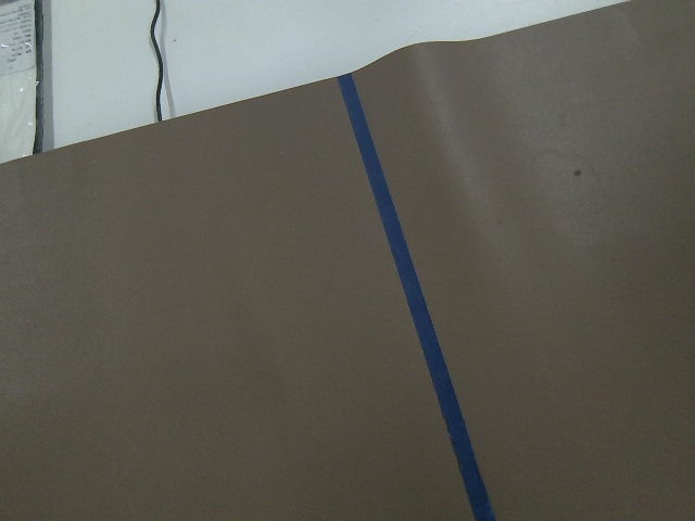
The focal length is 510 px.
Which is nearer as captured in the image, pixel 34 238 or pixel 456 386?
pixel 456 386

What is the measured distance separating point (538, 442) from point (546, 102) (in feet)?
0.709

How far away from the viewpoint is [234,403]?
0.954 ft

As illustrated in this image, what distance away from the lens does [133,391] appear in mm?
297

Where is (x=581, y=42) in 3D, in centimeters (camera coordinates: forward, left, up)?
(35.0, -16.2, 15.3)

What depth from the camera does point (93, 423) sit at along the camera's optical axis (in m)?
0.293

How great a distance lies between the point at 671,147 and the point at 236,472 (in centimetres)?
33.1

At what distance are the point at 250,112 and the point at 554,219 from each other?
0.213 m

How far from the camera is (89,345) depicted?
30.8 cm

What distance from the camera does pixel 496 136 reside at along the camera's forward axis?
33.1 cm

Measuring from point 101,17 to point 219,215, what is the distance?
1.031ft

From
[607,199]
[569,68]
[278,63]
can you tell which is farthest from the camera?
[278,63]

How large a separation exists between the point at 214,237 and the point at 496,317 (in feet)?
0.595

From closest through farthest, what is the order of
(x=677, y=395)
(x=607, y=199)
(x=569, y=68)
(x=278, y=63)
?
(x=677, y=395) → (x=607, y=199) → (x=569, y=68) → (x=278, y=63)

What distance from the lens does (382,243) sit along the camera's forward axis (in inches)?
12.35

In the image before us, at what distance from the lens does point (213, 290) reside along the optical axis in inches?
12.32

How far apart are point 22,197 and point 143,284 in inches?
4.42

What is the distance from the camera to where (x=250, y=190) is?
33.2 cm

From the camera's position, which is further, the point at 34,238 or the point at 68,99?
the point at 68,99

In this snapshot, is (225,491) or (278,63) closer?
(225,491)

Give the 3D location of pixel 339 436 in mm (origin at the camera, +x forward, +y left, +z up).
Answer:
(280, 5, -96)

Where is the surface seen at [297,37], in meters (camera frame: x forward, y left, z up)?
(0.465, 0.047, 0.209)

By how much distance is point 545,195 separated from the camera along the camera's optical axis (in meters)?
0.316
